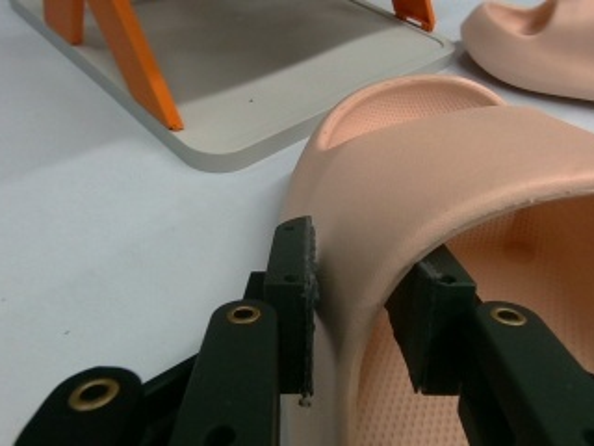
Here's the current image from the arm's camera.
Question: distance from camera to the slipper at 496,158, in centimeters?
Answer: It's about 8.4 cm away.

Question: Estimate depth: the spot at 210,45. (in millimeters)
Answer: Around 274 mm.

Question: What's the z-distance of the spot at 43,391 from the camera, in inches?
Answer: Estimated at 5.0 in.

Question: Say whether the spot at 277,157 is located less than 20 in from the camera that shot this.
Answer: yep

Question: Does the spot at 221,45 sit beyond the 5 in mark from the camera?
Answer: yep

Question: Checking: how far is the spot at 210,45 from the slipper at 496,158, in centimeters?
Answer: Roughly 23.9 cm.

